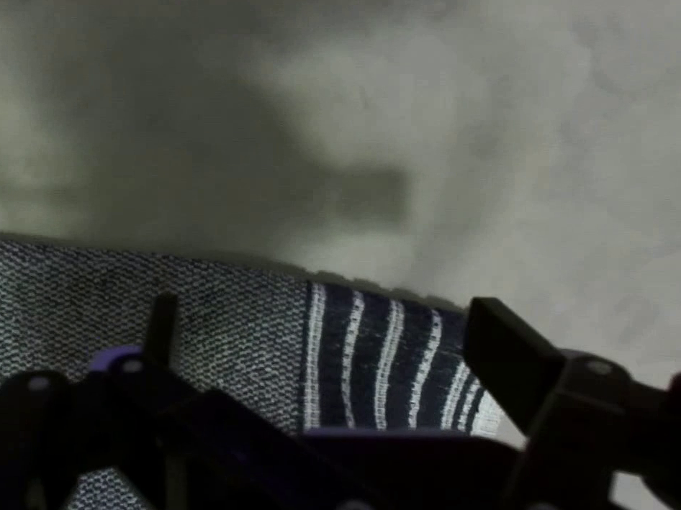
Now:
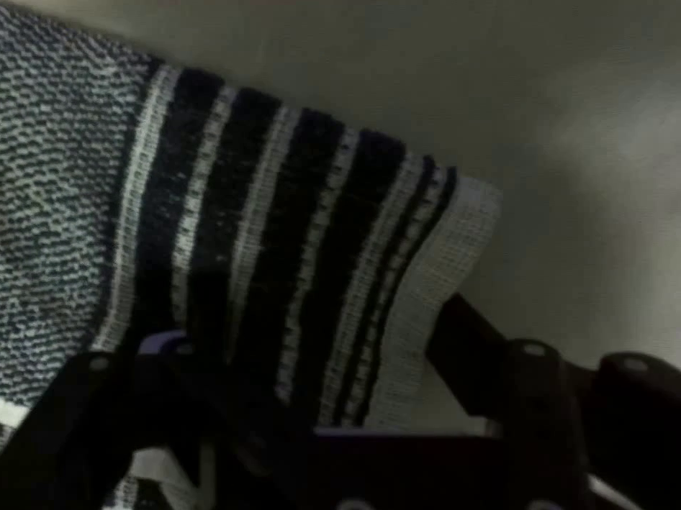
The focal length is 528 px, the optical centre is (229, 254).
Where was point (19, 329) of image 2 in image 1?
hidden
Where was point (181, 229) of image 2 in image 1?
[347, 386]
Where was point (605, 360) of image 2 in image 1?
on the gripper
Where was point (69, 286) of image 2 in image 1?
hidden
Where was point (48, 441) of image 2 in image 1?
on the gripper
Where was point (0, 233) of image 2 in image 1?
hidden
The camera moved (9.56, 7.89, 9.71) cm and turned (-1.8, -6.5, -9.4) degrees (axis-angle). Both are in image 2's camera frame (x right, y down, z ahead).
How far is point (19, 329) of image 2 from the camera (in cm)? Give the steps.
Match in image 1: hidden, so can't triangulate
Estimated depth: about 17.3 cm
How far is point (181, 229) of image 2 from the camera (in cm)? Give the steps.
Match in image 1: (347, 386)
Lens distortion: small
Corrected for the turn = (347, 386) rotated by (1.8, 6.5, 9.4) degrees = (388, 395)
Parallax in x = 388 - 181 = 207 px
Pixels from centre = 388 - 229 = 159 px
Depth = (focal length * move right - pixels from centre * move ahead) / parallax = (528 * 9.56 - 159 * 9.71) / 207 = (5047.68 - 1543.89) / 207 = 3503.79 / 207 = 16.9 cm
